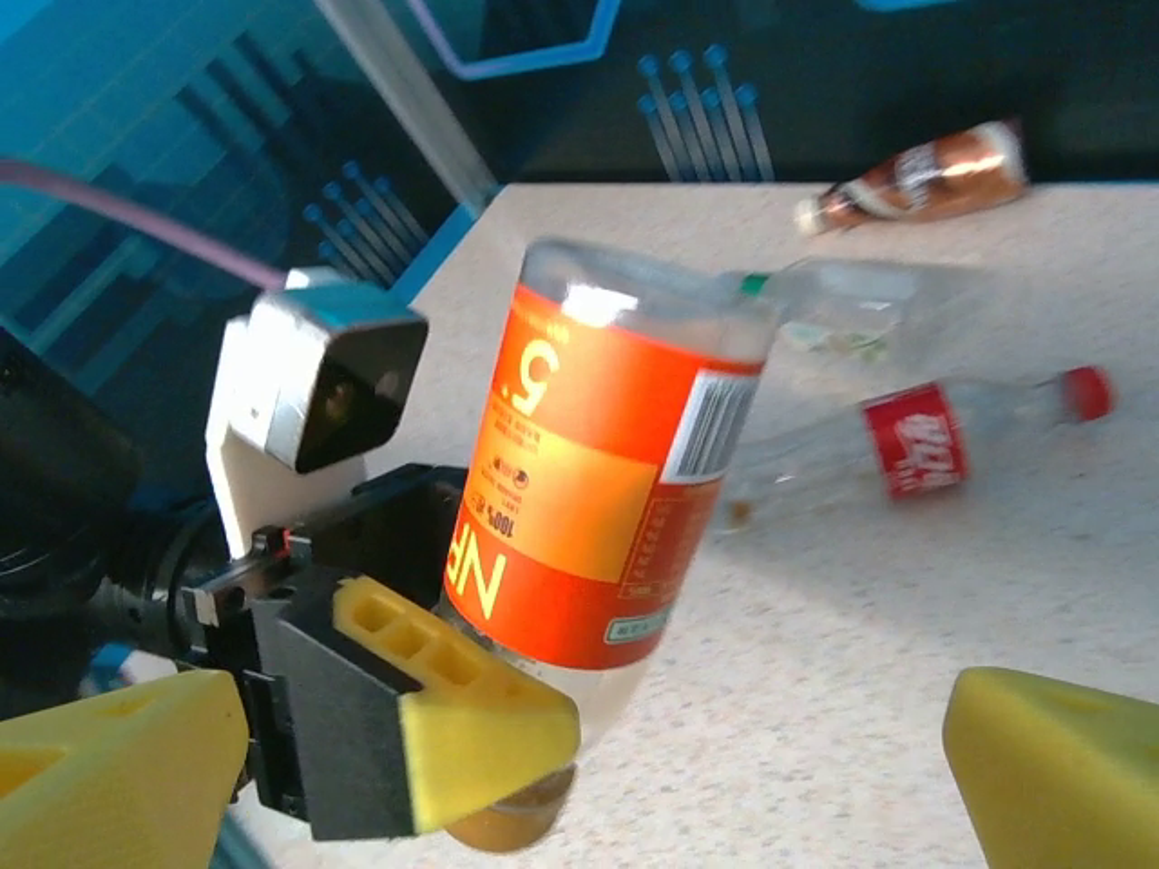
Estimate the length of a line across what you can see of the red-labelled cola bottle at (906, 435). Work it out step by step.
True size ≈ 6.0 cm
Edges: (895, 393), (922, 493)
Apparent size = √((922 − 895)² + (493 − 393)²) = 104 px
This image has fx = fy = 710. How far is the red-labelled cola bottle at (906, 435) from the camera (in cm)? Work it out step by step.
Depth = focal length × true size / apparent size = 710 × 6.0 / 104 = 41.0 cm
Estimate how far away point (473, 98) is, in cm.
83.6
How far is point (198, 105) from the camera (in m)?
0.715
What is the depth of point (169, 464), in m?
0.766
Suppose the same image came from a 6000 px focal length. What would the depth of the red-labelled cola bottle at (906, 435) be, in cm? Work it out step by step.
Depth = focal length × true size / apparent size = 6000 × 6.0 / 104 = 346.2 cm
